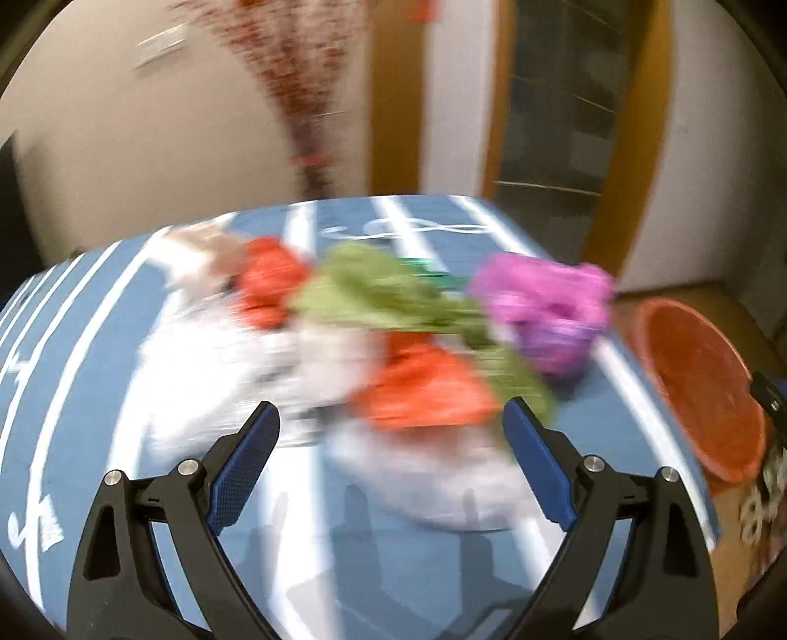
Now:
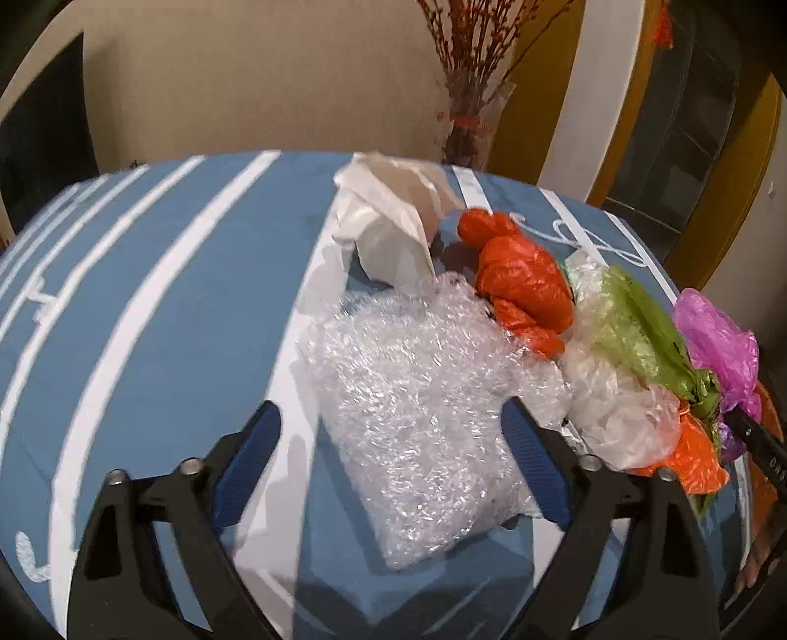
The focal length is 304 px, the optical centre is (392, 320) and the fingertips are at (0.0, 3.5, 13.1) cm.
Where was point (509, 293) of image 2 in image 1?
[248, 290]
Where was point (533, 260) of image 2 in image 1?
[267, 267]
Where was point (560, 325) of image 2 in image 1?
[287, 304]
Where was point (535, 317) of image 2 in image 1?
[264, 304]
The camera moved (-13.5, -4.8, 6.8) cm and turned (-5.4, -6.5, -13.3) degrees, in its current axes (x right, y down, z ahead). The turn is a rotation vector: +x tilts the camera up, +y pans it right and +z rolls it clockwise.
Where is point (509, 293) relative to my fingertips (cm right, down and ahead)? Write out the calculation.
In image 1: (248, 290)
Lens distortion: too large to triangulate
Estimated depth ≈ 14.7 cm
Right of the camera ≈ 6.0 cm
Down from the camera ≈ -1.4 cm
Offset = (right, down, depth) - fingertips = (6.0, -1.4, 14.7) - (0.0, 3.5, 13.1) = (6.0, -4.9, 1.6) cm
Is that point where the fingertips would close? no
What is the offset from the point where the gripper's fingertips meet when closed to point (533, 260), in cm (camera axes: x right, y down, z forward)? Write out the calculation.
In image 1: (267, 267)
Lens distortion: too large to triangulate
Estimated depth ≈ 15.5 cm
Right of the camera ≈ 7.9 cm
Down from the camera ≈ -3.3 cm
Offset = (right, down, depth) - fingertips = (7.9, -3.3, 15.5) - (0.0, 3.5, 13.1) = (7.9, -6.8, 2.4) cm
Is that point where the fingertips would close? no
